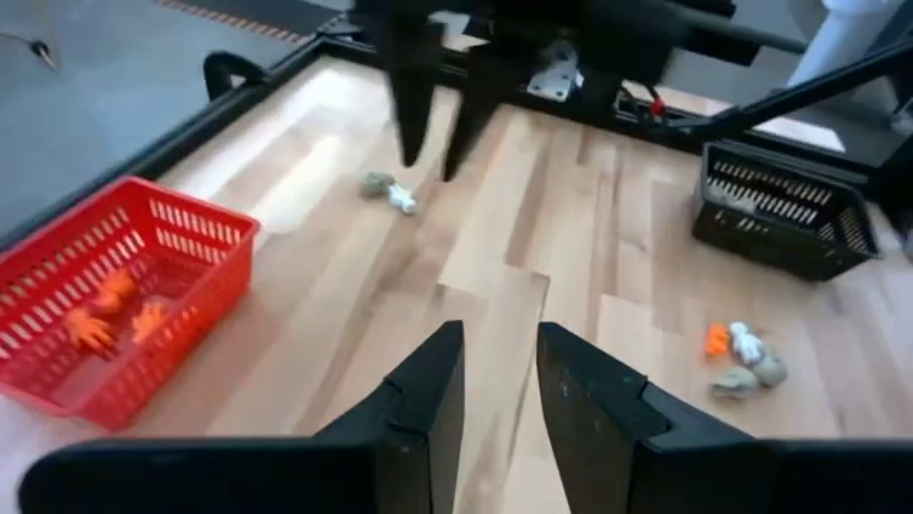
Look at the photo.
Along the approach vector, what's the offset from the TCP to the red basket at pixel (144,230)? Give it in cm. Reply in plain English.
About 23.3 centimetres along the axis.
The red basket, left or right of the fingertips, and how much? Give it in cm. Reply in plain English.
Just about 24.7 centimetres to the left.
